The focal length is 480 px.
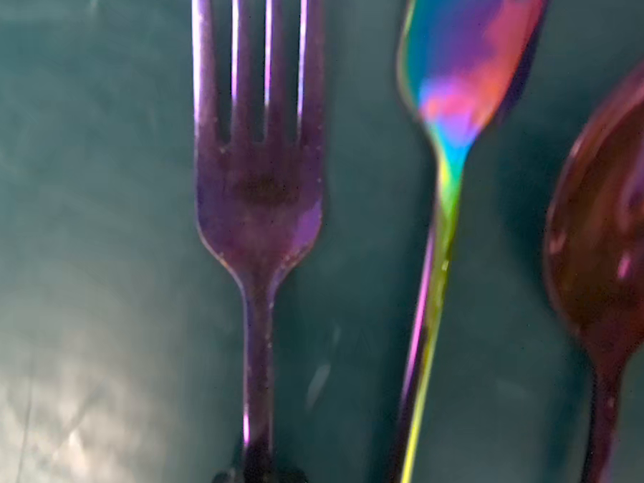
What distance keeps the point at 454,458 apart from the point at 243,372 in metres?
0.05

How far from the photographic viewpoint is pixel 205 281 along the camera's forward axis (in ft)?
0.30

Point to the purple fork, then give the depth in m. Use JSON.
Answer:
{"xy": [258, 184], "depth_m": 0.085}

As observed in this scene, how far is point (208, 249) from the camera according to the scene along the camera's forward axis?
0.273 ft

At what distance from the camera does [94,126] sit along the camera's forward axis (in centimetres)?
8.5

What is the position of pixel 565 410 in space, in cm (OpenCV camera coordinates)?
(4.7, 3.1, 10.5)

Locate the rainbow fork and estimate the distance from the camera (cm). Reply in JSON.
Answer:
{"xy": [474, 48], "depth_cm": 9.2}

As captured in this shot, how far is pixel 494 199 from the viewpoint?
0.321 feet

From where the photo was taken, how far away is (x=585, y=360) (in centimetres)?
10.4

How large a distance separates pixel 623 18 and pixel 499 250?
0.144 ft

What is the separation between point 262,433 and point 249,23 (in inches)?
2.74

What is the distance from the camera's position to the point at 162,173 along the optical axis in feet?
0.29

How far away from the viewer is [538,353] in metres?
0.10

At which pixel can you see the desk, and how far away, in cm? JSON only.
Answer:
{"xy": [5, 198], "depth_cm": 8.4}

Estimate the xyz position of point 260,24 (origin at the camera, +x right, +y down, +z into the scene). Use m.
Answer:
(-0.012, -0.036, 0.085)

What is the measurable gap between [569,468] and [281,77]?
0.09m

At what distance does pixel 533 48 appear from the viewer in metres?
0.10
